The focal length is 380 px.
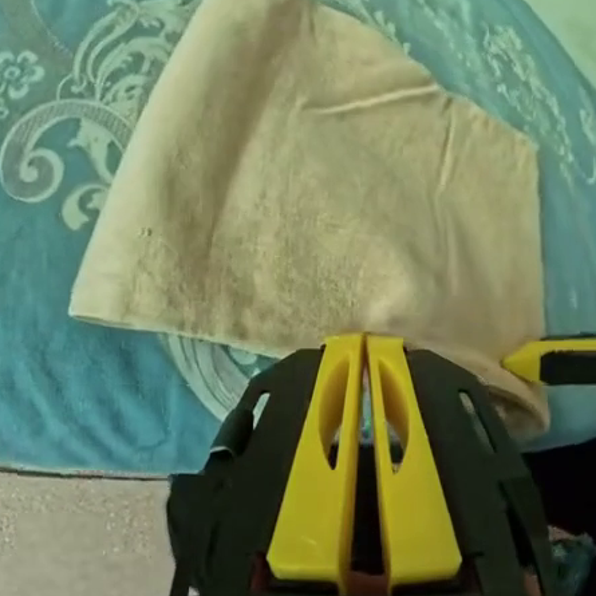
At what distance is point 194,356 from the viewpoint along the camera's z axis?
0.235 m

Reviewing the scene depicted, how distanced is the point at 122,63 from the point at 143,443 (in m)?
0.313

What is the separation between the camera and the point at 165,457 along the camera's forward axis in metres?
0.230

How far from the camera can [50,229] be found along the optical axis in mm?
235

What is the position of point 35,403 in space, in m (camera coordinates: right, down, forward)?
(-0.171, 0.059, 0.205)

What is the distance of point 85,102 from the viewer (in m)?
0.267

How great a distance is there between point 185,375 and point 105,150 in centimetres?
18.1

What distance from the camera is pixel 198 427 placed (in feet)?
0.776

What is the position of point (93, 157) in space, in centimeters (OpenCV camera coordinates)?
(-15.7, -10.8, 25.9)

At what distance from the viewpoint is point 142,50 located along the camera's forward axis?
299 millimetres

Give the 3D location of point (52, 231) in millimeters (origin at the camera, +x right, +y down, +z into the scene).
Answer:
(-171, -50, 236)

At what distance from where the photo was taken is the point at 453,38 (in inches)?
23.58

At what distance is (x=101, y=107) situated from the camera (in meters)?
0.271

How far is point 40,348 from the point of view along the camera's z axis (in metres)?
0.214
